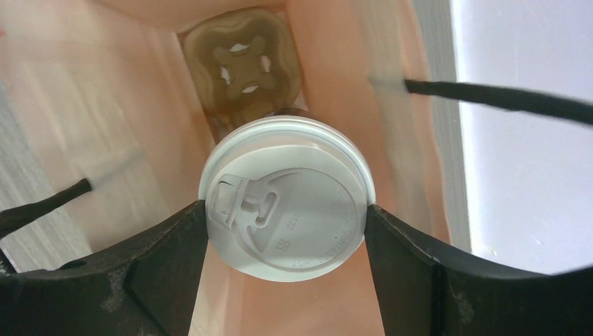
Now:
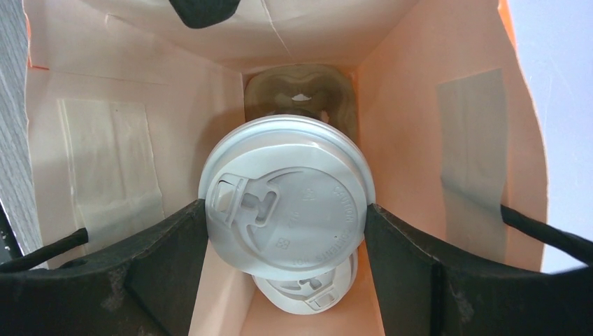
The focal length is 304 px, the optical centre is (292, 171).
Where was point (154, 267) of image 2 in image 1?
on the gripper
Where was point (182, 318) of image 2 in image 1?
on the gripper
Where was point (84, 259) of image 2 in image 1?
on the gripper
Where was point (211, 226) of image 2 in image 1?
moved
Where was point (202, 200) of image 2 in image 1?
on the gripper
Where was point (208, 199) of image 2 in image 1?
moved
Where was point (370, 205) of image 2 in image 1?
on the gripper
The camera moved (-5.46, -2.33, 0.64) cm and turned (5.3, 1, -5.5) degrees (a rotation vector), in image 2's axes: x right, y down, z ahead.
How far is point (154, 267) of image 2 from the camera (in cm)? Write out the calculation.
Same point in image 1: it moves with the camera, so can't triangulate
Depth by eye: about 8.7 cm
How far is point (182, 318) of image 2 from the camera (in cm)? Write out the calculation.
Same point in image 1: it moves with the camera, so can't triangulate
Depth by eye: about 11.1 cm
